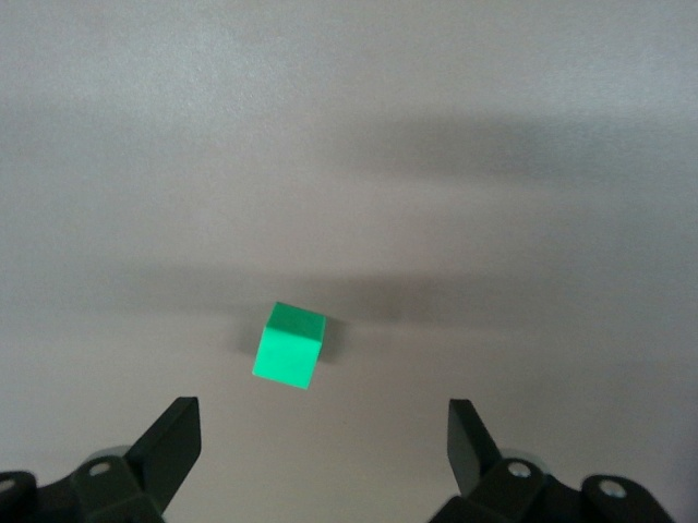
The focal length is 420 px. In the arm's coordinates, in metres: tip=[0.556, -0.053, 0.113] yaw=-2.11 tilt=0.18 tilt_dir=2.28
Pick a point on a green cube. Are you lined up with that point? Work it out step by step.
Green cube: at (295, 331)
Spot straight below the gripper: (346, 313)
Gap right in the picture ≈ -0.029 m
Gap up in the picture ≈ 0.000 m
Picture right, in the arm's axes = (cos(yaw), sin(yaw)) = (cos(-2.11), sin(-2.11)) = (-0.513, -0.858)
Picture up, in the arm's axes = (-sin(yaw), cos(yaw)) = (0.858, -0.513)
Move = gap right * picture right + gap up * picture up = -0.029 * (-0.513, -0.858) + 0.000 * (0.858, -0.513) = (0.015, 0.025) m
Target = tip + move = (0.556, -0.053) + (0.015, 0.025) = (0.571, -0.028) m
Distance to move = sqrt(0.015^2 + 0.025^2) = 0.029 m
Lined up (within 0.02 m)? 0.029 >= 0.02, so no
